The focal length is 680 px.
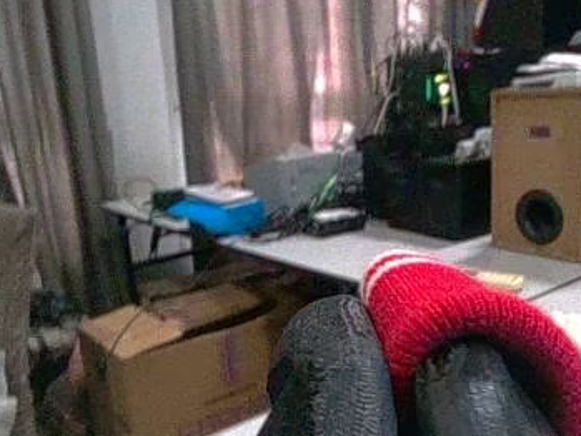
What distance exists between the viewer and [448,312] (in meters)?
0.076

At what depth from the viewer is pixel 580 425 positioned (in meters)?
0.072

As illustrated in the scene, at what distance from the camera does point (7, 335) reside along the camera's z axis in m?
1.264

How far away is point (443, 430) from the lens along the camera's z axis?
0.065 meters

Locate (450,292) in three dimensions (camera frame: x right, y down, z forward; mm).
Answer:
(19, 9, 79)

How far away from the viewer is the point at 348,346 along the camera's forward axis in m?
0.076

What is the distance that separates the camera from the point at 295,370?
0.075 meters

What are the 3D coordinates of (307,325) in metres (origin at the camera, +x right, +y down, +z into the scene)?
(0.002, 0.013, 0.084)

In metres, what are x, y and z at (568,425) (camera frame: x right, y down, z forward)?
(0.031, 0.023, 0.073)

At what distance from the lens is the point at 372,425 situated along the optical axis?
64mm

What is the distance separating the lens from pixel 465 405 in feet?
0.216

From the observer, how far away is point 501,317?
0.075 m
